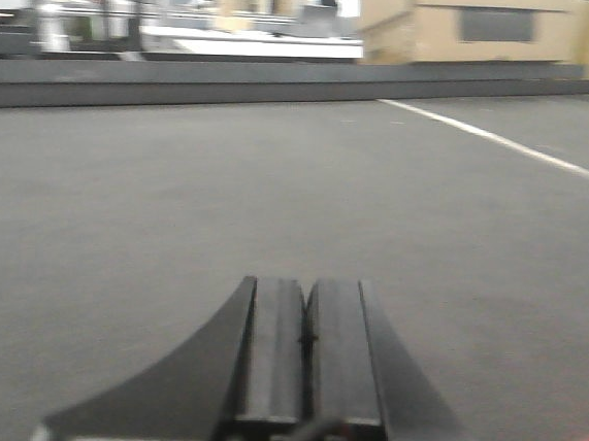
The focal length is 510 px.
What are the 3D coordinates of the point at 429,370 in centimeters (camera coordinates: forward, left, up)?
(32.3, -8.5, -9.4)

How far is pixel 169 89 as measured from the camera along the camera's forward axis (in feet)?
3.276

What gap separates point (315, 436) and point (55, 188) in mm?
582

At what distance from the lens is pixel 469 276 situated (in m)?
0.436

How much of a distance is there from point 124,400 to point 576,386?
12.52 inches

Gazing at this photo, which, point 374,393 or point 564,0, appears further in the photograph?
point 564,0

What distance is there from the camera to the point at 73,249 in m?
0.449

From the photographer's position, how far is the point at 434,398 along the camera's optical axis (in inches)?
3.38

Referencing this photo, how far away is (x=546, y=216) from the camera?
0.566 meters

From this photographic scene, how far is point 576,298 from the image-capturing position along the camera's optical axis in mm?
409

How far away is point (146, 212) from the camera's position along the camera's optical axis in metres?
0.530

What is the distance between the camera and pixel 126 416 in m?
0.069

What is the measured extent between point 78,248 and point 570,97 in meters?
1.289

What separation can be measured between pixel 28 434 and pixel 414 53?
106.7 centimetres

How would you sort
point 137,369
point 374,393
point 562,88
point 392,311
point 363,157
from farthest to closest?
point 562,88, point 363,157, point 392,311, point 137,369, point 374,393

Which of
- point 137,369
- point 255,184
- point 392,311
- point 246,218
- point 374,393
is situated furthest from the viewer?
point 255,184

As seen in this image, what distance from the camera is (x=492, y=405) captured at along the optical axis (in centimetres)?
29.6

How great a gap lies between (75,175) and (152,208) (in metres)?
0.146

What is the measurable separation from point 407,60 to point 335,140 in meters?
0.443

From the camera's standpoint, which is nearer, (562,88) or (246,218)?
(246,218)

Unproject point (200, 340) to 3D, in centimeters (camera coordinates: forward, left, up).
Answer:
(9.6, 1.8, -2.3)

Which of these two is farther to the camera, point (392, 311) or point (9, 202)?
point (9, 202)

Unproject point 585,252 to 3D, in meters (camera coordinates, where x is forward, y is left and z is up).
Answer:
(0.486, -0.277, -0.031)
